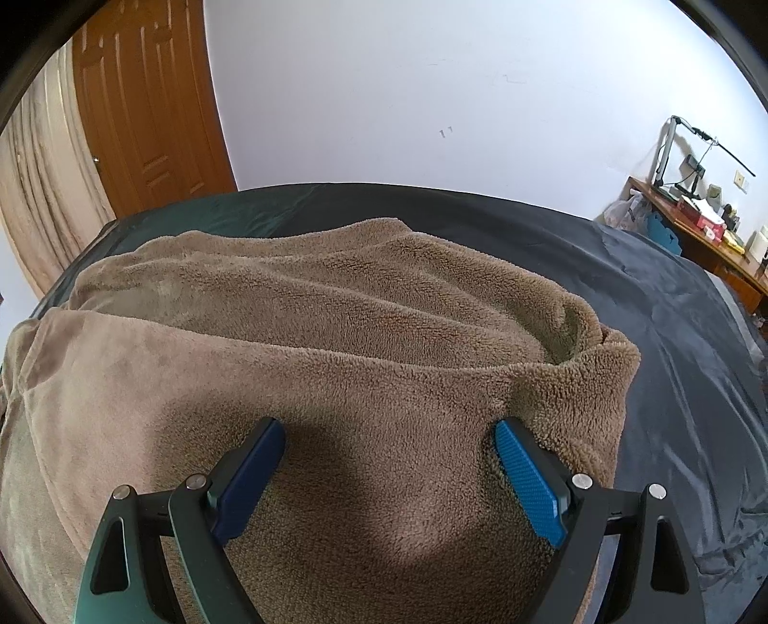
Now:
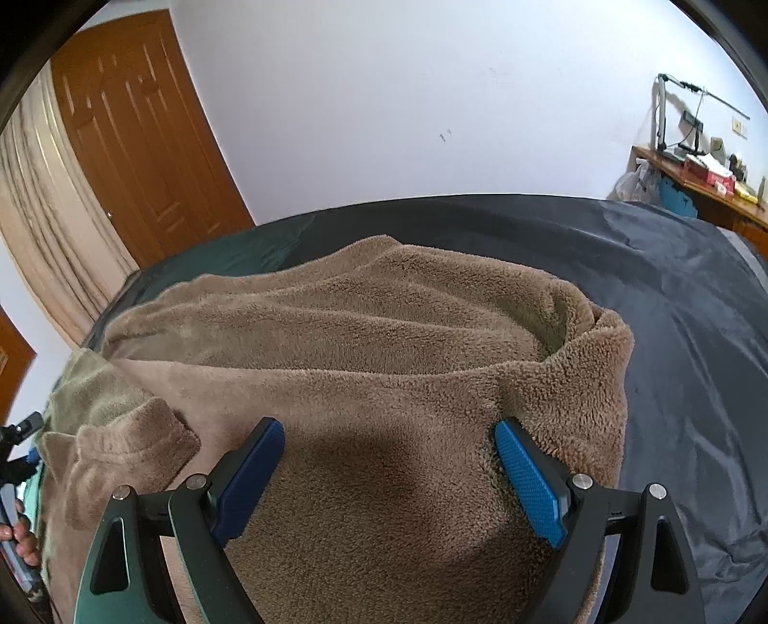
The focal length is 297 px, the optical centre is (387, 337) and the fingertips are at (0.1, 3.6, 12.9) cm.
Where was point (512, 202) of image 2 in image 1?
[517, 210]
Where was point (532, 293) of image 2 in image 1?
[545, 301]
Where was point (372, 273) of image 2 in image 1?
[382, 255]
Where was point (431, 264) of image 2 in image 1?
[444, 256]
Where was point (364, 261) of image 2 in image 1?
[373, 241]
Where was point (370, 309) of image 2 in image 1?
[375, 291]
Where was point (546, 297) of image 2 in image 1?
[559, 307]
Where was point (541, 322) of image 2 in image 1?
[550, 330]
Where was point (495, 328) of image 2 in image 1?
[504, 330]
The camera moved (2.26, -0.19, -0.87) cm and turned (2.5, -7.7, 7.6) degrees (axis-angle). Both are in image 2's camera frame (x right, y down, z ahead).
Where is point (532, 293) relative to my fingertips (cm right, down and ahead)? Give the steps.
In image 1: (545, 301)
Lens distortion: significant, but it mostly cancels in the depth
Corrected for the turn = (545, 301) rotated by (-2.5, 7.7, -7.6) degrees = (593, 287)
Disparity in x = 593 - 532 = 61 px
Pixels from centre = 593 - 387 = 206 px
Depth = (focal length * move right - pixels from centre * move ahead) / disparity = (297 * 2.26 - 206 * (-0.87)) / 61 = (671.22 - (-179.22)) / 61 = 850.44 / 61 = 13.9 cm
Right of the camera ~ 7.4 cm
Down from the camera ~ -2.3 cm
Offset = (right, down, depth) - fingertips = (7.4, -2.3, 13.9) - (0.1, 3.6, 12.9) = (7.3, -5.9, 1.0) cm
If I closed now, would that point be between the fingertips? no
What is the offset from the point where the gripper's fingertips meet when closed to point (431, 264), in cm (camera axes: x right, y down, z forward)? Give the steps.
In image 1: (444, 256)
Lens distortion: small
Corrected for the turn = (444, 256) rotated by (-2.5, 7.7, -7.6) degrees = (475, 258)
Disparity in x = 475 - 431 = 44 px
Pixels from centre = 475 - 387 = 88 px
Depth = (focal length * move right - pixels from centre * move ahead) / disparity = (297 * 2.26 - 88 * (-0.87)) / 44 = (671.22 - (-76.56)) / 44 = 747.78 / 44 = 17.0 cm
Right of the camera = (x - centre x) * depth / focal length = (431 - 387) * 17.0 / 297 = 2.5 cm
Down from the camera = (y - centre y) * depth / focal length = (264 - 337) * 17.0 / 297 = -4.2 cm
Offset = (right, down, depth) - fingertips = (2.5, -4.2, 17.0) - (0.1, 3.6, 12.9) = (2.4, -7.8, 4.1) cm
If I closed now, would that point be between the fingertips? no
